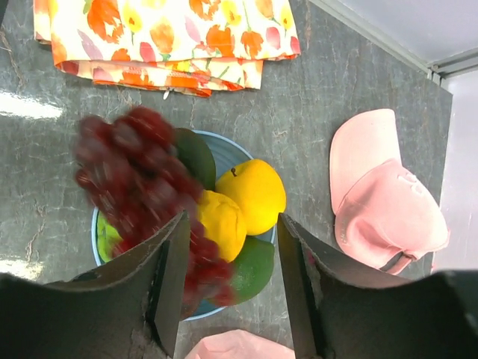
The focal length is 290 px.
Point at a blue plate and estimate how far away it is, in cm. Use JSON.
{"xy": [228, 153], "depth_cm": 33.2}
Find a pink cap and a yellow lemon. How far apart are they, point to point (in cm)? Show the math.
Pink cap: pixel (389, 216), depth ≈ 37.2 cm
Yellow lemon: pixel (219, 215), depth ≈ 24.4 cm
Offset in the image plane ≈ 21.0 cm
Depth offset = 37.2 − 24.4 = 12.8 cm
Distance = √(offset in the image plane² + depth offset²) = √(21.0² + 12.8²) = 24.6 cm
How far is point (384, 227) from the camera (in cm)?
37.5
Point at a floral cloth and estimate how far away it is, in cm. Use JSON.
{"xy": [188, 46], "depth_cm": 30.4}
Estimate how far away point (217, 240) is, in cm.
24.0
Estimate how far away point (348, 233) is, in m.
0.40
